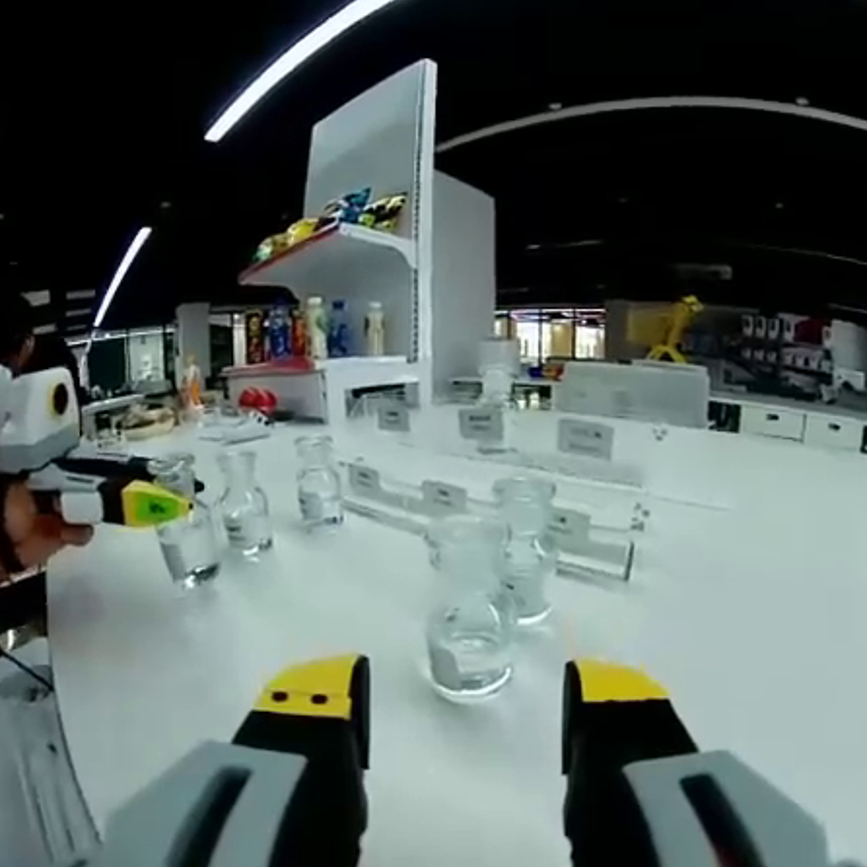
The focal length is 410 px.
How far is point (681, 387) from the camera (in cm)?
102.2
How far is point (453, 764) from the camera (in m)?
0.144
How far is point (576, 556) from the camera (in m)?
0.314
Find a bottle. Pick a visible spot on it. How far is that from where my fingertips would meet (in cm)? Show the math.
Where the fingertips would meet: at (503, 631), depth ≈ 12.8 cm
Bottle: at (467, 623), depth ≈ 17.4 cm
Ahead = object depth - fingertip depth = 17.4 - 12.8 = 4.6 cm
Right of the fingertips ≈ -1.2 cm
Down from the fingertips ≈ 1.6 cm
Distance = sqrt(ahead^2 + right^2 + down^2) = sqrt(4.6^2 + (-1.2)^2 + 1.6^2) = 5.0 cm
